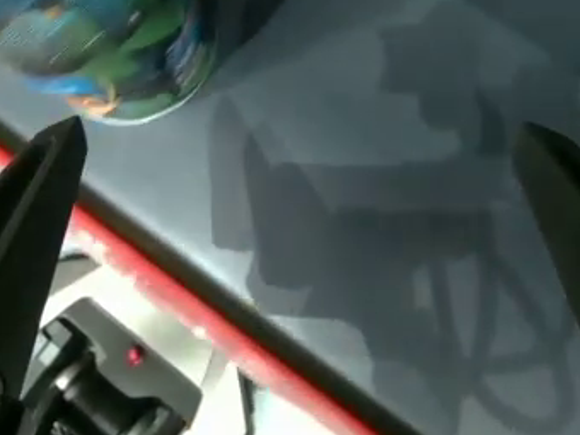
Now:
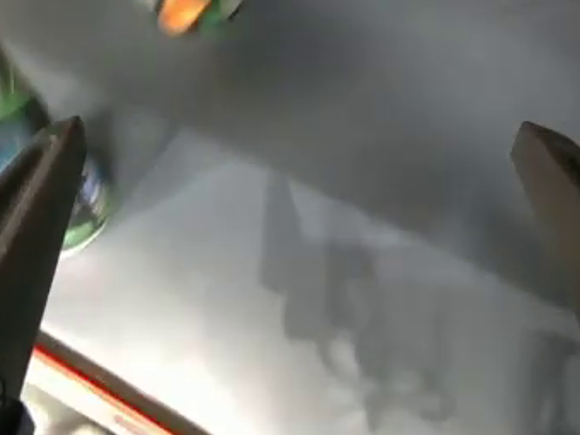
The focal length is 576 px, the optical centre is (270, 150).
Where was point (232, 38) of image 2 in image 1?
out of view
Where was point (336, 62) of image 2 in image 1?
out of view
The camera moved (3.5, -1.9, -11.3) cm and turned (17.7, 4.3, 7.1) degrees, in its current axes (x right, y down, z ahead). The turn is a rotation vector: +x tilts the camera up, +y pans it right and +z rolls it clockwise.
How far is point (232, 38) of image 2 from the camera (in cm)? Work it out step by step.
In image 1: out of view, so can't triangulate
Depth: about 40.0 cm
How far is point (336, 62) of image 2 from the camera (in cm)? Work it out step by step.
In image 1: out of view, so can't triangulate
Depth: about 38.9 cm
